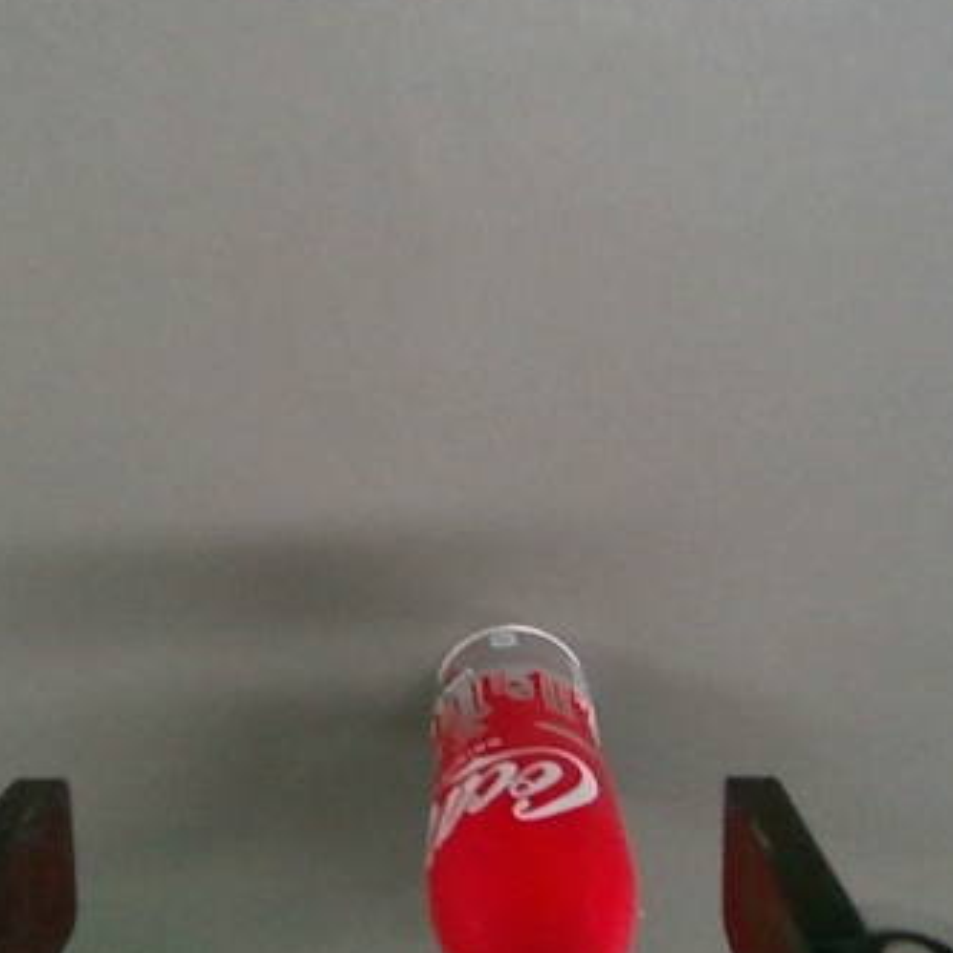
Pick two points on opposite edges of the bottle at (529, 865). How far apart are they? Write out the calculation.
Actual span ≈ 4.6 cm
Opposite edges: (429, 865), (630, 865)
Span in pixels = 630 - 429 = 201 px
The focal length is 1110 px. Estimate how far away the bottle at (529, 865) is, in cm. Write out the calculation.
Depth = focal length * actual span / span in pixels = 1110 * 4.6 / 201 = 25.4 cm
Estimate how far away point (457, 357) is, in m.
0.35
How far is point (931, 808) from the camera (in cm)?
38.6
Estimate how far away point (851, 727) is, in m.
0.38
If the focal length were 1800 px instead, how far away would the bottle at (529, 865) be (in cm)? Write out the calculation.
Depth = focal length * actual span / span in pixels = 1800 * 4.6 / 201 = 41.2 cm
